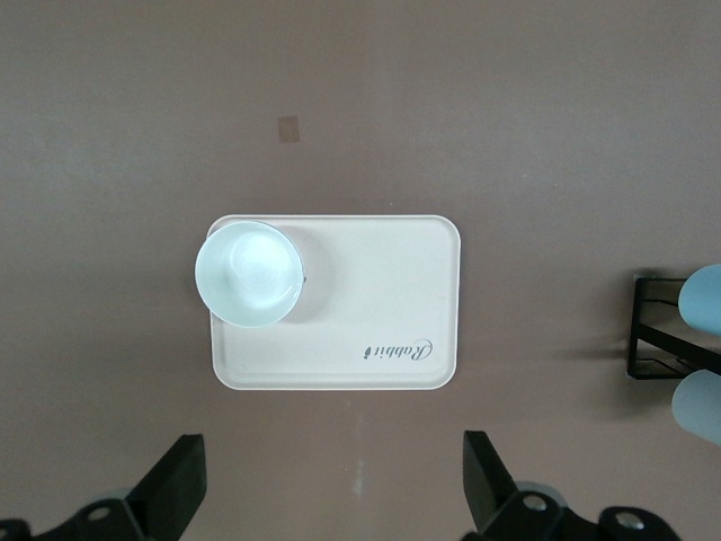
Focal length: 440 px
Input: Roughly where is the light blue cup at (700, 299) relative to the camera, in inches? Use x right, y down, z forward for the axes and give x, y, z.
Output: [14.0, 1.0, 18.1]
